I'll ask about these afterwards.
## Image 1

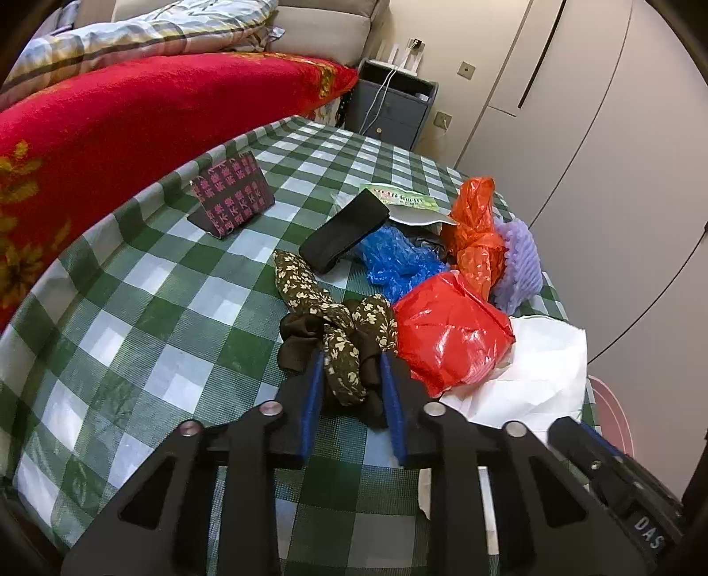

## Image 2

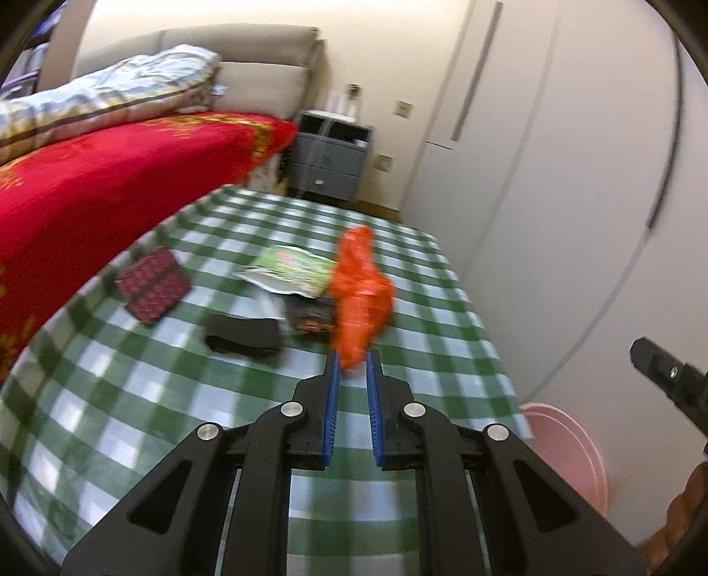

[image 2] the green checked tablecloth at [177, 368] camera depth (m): 0.180
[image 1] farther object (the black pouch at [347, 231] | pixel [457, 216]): pixel [457, 216]
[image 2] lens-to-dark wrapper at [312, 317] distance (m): 0.246
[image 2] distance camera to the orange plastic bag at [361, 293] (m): 0.261
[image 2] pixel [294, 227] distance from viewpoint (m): 0.442
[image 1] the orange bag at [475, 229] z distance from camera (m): 0.231
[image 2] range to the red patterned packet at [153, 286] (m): 0.205
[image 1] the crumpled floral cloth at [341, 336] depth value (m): 0.119
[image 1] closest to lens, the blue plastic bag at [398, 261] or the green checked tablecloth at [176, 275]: green checked tablecloth
